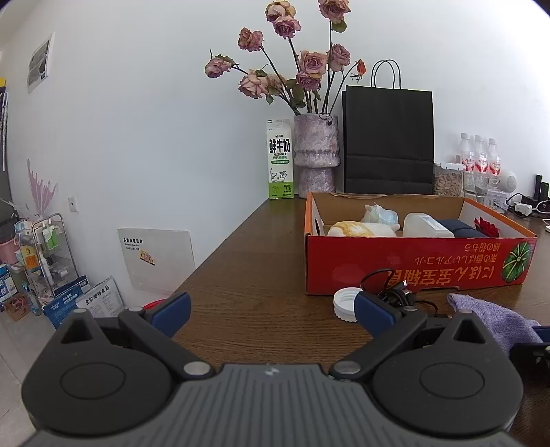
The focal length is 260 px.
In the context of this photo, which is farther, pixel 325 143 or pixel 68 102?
pixel 68 102

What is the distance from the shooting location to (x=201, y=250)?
1020mm

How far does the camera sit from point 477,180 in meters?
0.55

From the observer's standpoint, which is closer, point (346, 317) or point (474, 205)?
point (346, 317)

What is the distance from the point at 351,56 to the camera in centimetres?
65.9

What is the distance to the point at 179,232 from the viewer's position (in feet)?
3.34

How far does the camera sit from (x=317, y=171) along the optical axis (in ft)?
2.32

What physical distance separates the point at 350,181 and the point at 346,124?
160 millimetres

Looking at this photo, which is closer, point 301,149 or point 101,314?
point 301,149

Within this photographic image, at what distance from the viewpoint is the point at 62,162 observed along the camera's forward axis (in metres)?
1.08

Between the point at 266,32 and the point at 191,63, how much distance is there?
299 millimetres

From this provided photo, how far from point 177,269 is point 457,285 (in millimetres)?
1066

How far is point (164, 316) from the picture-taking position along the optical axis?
0.11 meters

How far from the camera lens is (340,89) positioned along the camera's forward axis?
69.2cm

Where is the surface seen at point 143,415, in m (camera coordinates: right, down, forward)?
(-0.027, 0.039, 0.038)

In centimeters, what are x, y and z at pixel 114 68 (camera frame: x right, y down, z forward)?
(-72.3, -73.7, 83.3)

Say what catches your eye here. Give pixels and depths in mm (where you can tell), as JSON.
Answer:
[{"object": "black paper bag", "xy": [388, 141], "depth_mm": 632}, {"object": "purple knitted cloth", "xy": [495, 316]}, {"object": "black cable", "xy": [395, 292]}, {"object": "white lid", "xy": [345, 304], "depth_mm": 237}, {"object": "red cardboard box", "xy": [413, 261], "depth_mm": 247}, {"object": "milk carton", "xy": [280, 160], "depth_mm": 733}]

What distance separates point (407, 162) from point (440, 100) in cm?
29.3
